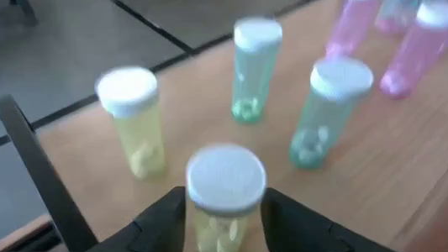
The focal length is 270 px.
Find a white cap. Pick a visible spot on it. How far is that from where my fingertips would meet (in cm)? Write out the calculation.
Where the fingertips would meet: pixel (228, 201), depth: about 11.0 cm
White cap: pixel (225, 202), depth: about 8.6 cm
Ahead = object depth - fingertip depth = 8.6 - 11.0 = -2.4 cm
Right of the fingertips: about -0.3 cm
Down from the fingertips: about -0.4 cm
Total distance = sqrt(ahead^2 + right^2 + down^2) = sqrt((-2.4)^2 + (-0.3)^2 + (-0.4)^2) = 2.5 cm
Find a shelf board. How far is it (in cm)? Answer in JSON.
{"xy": [387, 168], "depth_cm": 16.7}
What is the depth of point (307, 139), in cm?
15.6
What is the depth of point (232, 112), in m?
0.20
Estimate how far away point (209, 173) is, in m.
0.09
